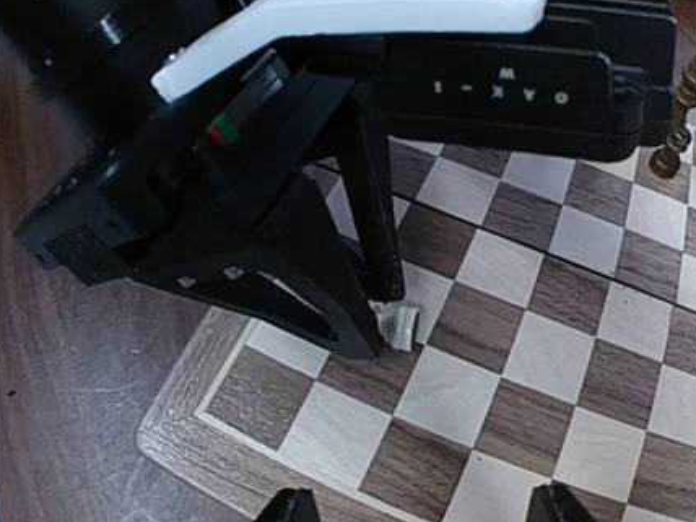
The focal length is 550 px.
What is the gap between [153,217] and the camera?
0.093 metres

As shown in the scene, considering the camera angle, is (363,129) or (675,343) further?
(675,343)

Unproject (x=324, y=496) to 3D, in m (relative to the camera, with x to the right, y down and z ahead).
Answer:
(-0.009, 0.080, 0.178)

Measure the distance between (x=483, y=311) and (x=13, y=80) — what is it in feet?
1.144

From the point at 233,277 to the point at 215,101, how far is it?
0.065 metres

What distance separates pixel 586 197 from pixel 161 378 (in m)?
0.204

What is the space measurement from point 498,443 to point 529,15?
0.153m

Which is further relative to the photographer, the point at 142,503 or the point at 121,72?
the point at 142,503

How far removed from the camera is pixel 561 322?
0.204 metres

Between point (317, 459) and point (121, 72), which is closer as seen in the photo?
point (121, 72)

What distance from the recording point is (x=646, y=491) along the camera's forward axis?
0.553ft

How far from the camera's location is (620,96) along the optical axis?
0.078 m

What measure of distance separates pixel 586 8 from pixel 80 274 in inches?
4.66

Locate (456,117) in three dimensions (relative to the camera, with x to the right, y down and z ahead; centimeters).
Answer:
(1.8, -2.4, 9.0)

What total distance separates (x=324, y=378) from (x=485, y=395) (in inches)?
2.31

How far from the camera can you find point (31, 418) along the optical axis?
0.706 ft

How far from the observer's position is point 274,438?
18.8 centimetres

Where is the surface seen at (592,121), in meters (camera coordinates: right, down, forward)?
(0.039, -0.022, 0.080)

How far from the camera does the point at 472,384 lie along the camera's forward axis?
7.67 inches

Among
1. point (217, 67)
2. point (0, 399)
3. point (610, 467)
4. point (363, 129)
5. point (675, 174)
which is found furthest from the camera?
point (675, 174)

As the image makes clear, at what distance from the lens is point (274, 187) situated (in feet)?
0.368

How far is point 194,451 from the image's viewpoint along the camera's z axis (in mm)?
186

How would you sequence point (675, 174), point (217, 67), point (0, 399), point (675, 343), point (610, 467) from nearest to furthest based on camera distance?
point (217, 67) → point (610, 467) → point (675, 343) → point (0, 399) → point (675, 174)
